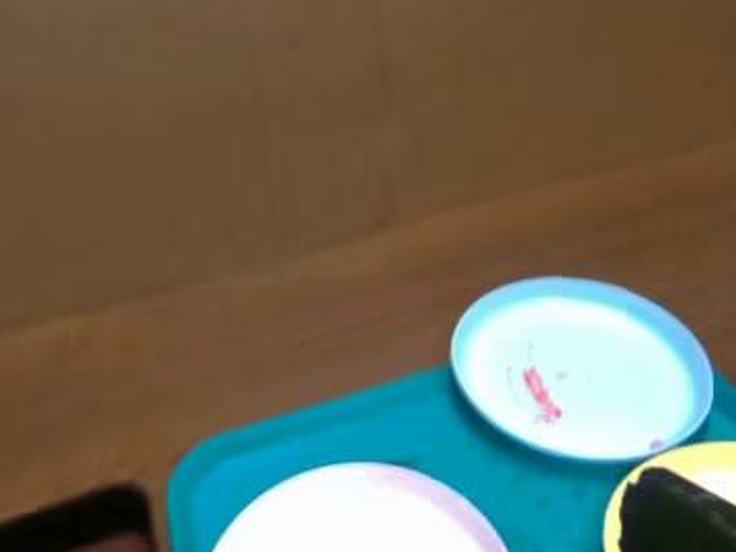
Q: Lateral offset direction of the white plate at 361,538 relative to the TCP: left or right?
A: Right
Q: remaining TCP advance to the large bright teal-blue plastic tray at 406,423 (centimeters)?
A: Approx. 33.9cm
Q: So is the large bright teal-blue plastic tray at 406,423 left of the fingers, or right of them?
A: Right
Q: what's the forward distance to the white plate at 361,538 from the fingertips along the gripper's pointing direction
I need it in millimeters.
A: Approx. 239mm
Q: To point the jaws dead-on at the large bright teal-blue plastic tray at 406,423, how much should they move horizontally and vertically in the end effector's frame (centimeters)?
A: Right by 8.2cm; down by 26.9cm
